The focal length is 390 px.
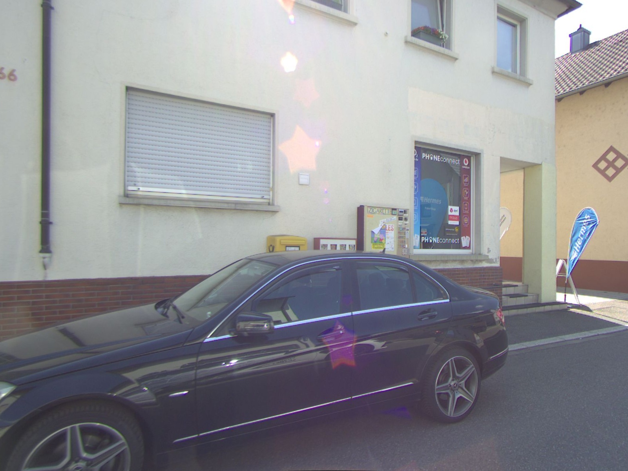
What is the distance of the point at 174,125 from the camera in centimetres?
535

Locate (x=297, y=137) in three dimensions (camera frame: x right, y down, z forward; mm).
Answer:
(-251, -1449, 6022)

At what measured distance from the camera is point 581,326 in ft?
22.4

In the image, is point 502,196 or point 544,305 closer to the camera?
point 544,305

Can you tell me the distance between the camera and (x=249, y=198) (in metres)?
5.81

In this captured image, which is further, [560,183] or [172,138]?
[560,183]

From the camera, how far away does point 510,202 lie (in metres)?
14.8

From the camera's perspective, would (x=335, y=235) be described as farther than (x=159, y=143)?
Yes

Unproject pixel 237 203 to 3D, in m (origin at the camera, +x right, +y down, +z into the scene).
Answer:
(-1.07, -0.44, 5.53)

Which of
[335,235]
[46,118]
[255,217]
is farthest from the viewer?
[335,235]

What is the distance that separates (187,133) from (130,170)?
0.87 meters

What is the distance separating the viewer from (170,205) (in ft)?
17.1

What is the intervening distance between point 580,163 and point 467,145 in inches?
298

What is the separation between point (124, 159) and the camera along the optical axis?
16.6 ft

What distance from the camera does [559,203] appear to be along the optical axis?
516 inches

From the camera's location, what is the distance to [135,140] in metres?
5.11

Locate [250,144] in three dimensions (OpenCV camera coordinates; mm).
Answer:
(-934, -1292, 5780)

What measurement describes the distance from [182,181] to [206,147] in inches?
22.7

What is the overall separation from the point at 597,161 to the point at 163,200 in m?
13.3

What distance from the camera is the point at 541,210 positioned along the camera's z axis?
28.9 feet

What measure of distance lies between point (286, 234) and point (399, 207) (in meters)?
2.20

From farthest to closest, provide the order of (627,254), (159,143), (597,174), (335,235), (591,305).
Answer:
(597,174) → (627,254) → (591,305) → (335,235) → (159,143)

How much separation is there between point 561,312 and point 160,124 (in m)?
8.22
